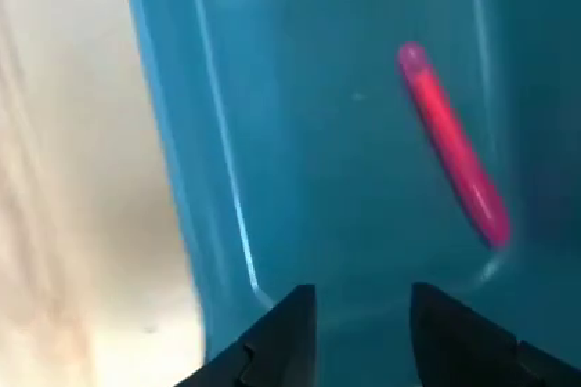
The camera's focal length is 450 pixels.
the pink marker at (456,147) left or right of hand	right
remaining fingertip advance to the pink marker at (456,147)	0.085 m
